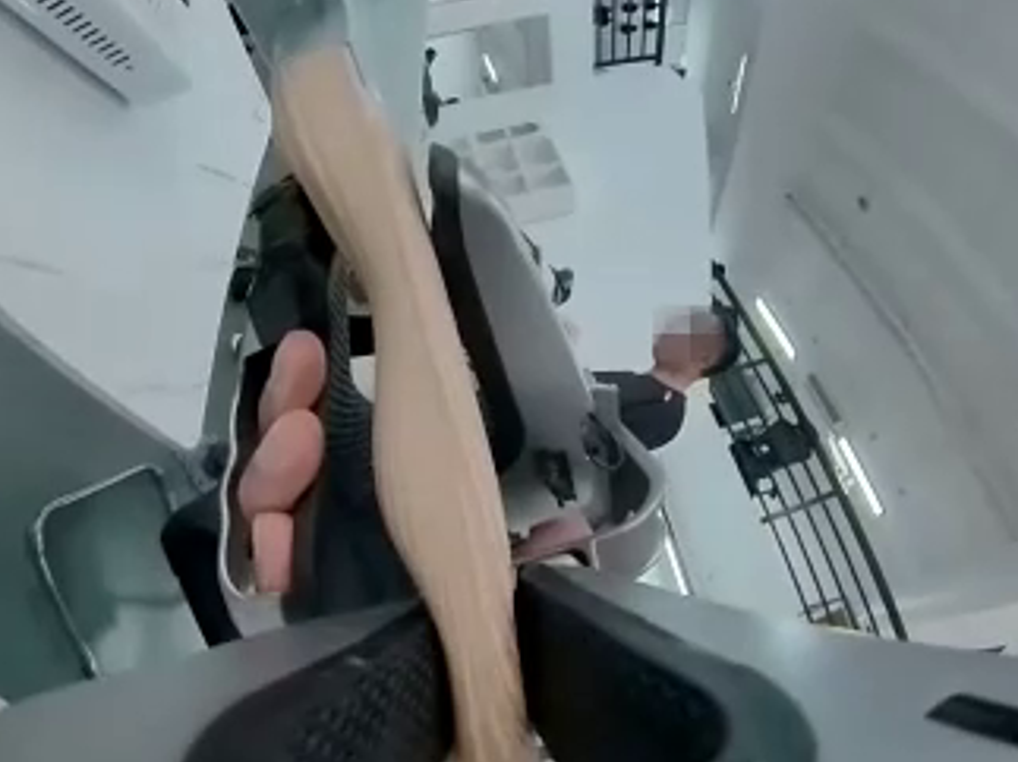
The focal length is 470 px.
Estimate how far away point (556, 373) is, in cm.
12.0
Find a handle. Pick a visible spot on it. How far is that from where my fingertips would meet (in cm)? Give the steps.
Where the fingertips would meet: pixel (527, 555), depth: about 11.0 cm
Handle: pixel (401, 385), depth: about 9.5 cm
Forward = object depth - fingertip depth = 9.5 - 11.0 = -1.5 cm
Right of the fingertips: about -2.7 cm
Down from the fingertips: about -4.4 cm
Distance = sqrt(forward^2 + right^2 + down^2) = sqrt((-1.5)^2 + (-2.7)^2 + (-4.4)^2) = 5.4 cm
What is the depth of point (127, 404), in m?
0.35
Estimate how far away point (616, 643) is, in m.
0.07
